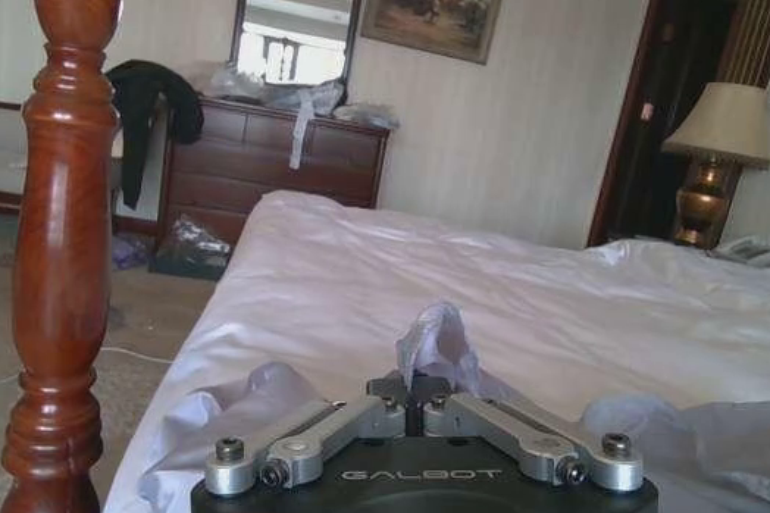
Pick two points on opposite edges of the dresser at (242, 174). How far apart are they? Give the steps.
Real span ≈ 115.0 cm
Endpoints: (165, 163), (376, 193)
Span in the image = √((376 - 165)² + (193 - 163)²) = 213 px
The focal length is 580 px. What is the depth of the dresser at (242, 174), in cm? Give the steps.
Distance from the camera = focal length · real span / span in the image = 580 · 115.0 / 213 = 313.1 cm
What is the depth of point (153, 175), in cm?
321.1
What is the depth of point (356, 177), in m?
3.216
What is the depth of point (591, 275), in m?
1.407
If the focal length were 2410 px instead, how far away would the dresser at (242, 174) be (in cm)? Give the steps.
Distance from the camera = focal length · real span / span in the image = 2410 · 115.0 / 213 = 1301.2 cm
